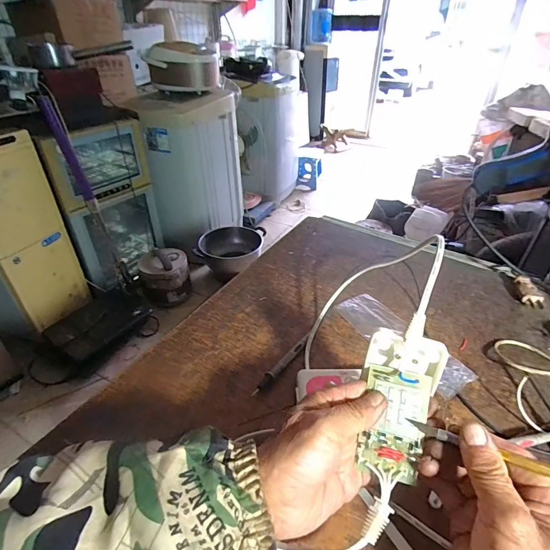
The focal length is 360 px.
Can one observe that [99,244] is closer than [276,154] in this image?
Yes

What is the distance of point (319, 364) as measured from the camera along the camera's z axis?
423 mm

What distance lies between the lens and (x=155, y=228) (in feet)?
5.58

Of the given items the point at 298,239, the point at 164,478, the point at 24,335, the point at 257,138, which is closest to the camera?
the point at 164,478

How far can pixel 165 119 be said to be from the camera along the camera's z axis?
4.860 feet

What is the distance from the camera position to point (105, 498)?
24.3 cm

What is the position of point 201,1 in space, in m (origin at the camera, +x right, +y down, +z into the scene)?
(-0.483, -1.797, 2.339)

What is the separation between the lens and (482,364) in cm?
43.5

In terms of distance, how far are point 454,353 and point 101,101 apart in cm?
142.2

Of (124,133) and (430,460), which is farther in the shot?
(124,133)

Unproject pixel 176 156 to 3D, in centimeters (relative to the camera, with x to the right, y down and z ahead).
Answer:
(-44.0, -52.9, 159.1)

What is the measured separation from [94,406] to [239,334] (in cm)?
18.0

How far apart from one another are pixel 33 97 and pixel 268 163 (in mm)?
1434

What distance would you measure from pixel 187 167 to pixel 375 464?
157.9 centimetres

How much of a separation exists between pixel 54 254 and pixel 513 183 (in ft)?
6.68

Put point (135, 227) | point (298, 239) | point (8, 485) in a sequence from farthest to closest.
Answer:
point (135, 227) → point (298, 239) → point (8, 485)

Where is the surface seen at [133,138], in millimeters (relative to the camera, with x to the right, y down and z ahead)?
(-579, -558, 1454)

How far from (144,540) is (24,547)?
2.84 inches

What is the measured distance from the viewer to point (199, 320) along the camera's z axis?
0.47m

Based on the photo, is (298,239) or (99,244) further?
(99,244)

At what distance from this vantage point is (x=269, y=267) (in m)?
0.57

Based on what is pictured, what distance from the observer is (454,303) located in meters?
0.53

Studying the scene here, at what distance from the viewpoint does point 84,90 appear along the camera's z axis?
123.9cm
